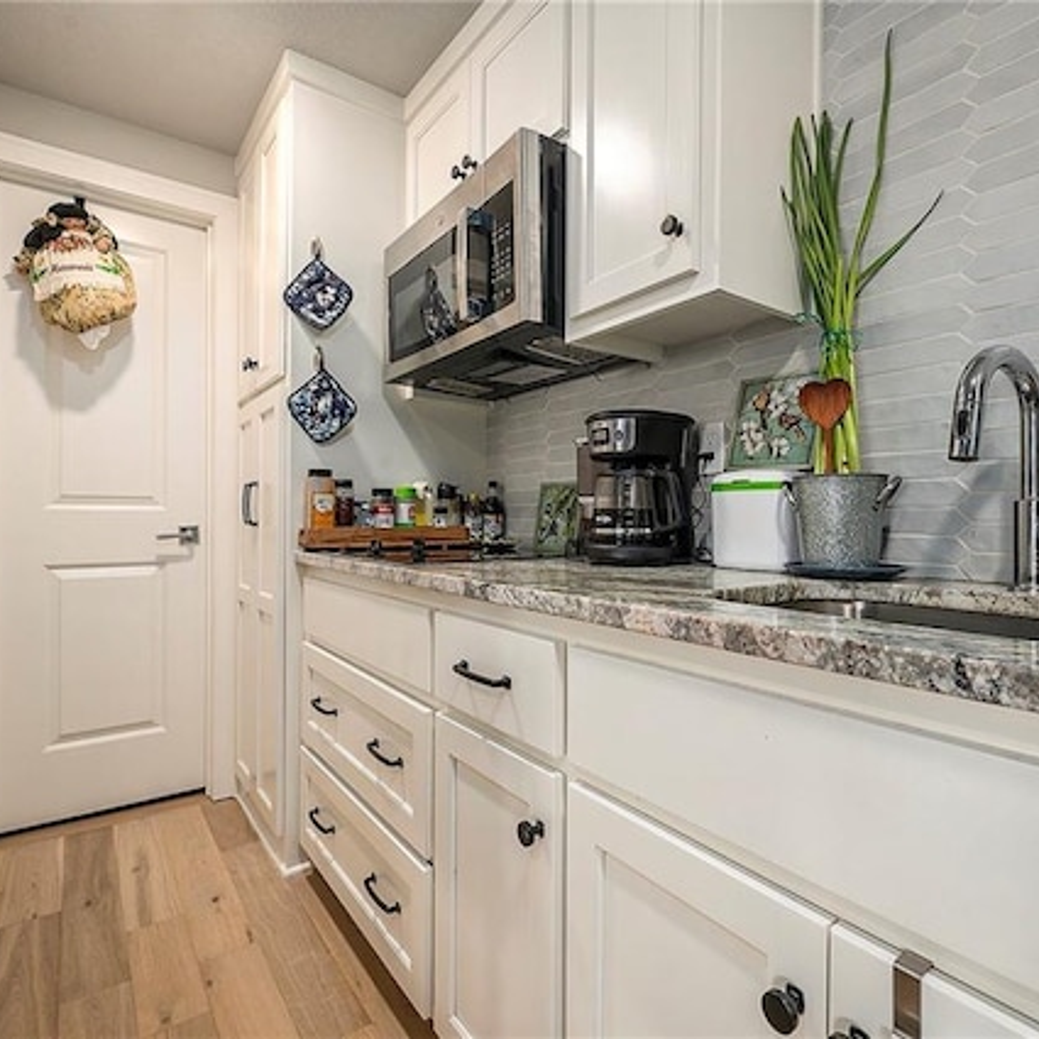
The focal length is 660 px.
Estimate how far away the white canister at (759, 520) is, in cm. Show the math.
Edge pixels: (754, 469), (754, 571)
Actual span ≈ 18.7 cm
Span in pixels = 571 - 469 = 102 px
Distance = focal length × actual span / span in pixels = 660 × 18.7 / 102 = 121.0 cm
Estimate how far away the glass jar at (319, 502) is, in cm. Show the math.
Edge pixels: (319, 468), (319, 529)
Actual span ≈ 17.7 cm
Span in pixels = 529 - 468 = 61 px
Distance = focal length × actual span / span in pixels = 660 × 17.7 / 61 = 191.5 cm
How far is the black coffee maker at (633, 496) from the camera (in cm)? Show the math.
Edge pixels: (640, 408), (640, 565)
Actual span ≈ 31.4 cm
Span in pixels = 565 - 408 = 157 px
Distance = focal length × actual span / span in pixels = 660 × 31.4 / 157 = 132.0 cm
